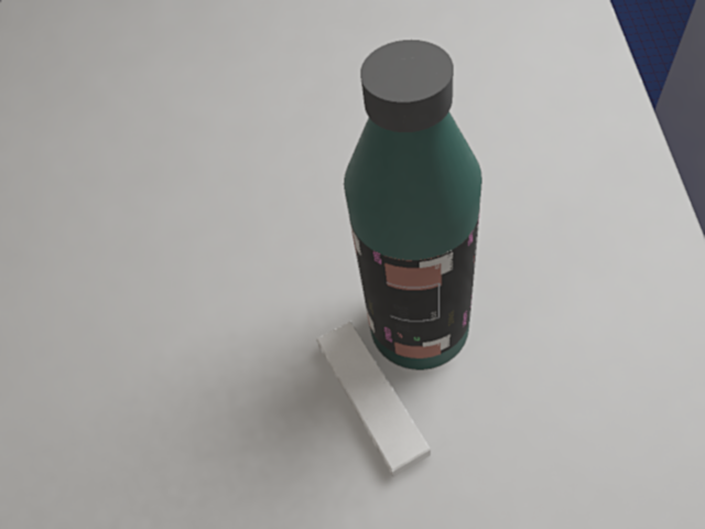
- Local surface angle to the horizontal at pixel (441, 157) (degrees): 68
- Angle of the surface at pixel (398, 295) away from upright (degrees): 0
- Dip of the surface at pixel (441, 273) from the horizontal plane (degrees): 90
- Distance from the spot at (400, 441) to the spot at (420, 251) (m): 0.11
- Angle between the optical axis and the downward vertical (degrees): 34
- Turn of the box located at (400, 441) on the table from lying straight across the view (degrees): 62
